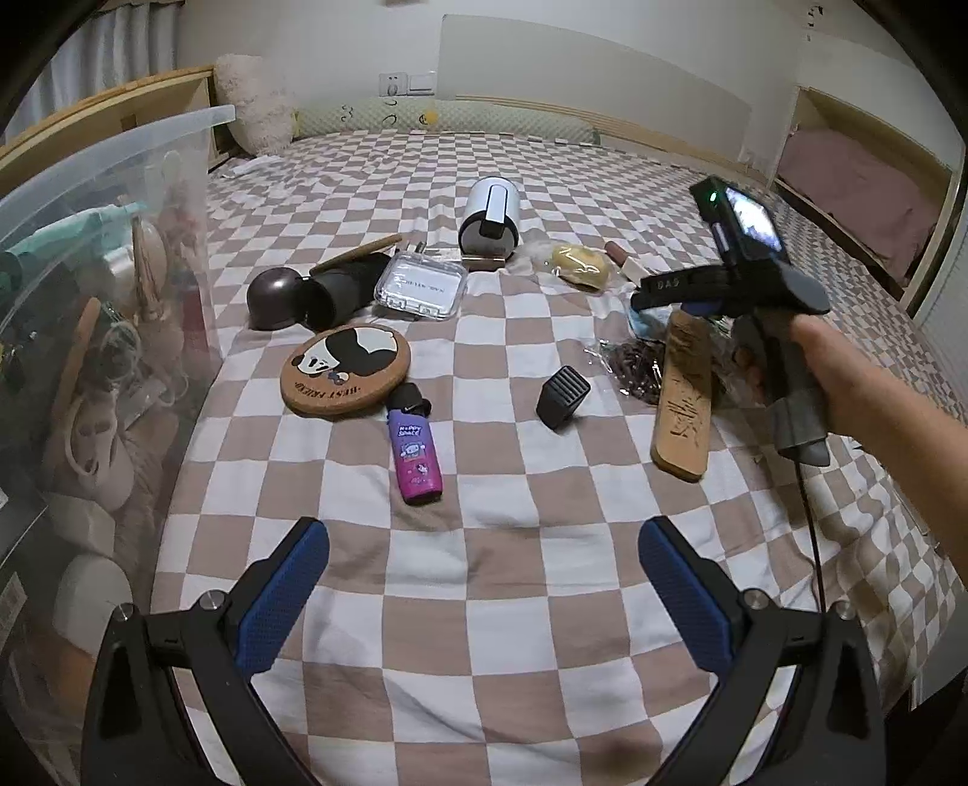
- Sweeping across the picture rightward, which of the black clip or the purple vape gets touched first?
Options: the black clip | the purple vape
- the purple vape
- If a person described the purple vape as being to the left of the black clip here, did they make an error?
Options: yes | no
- no
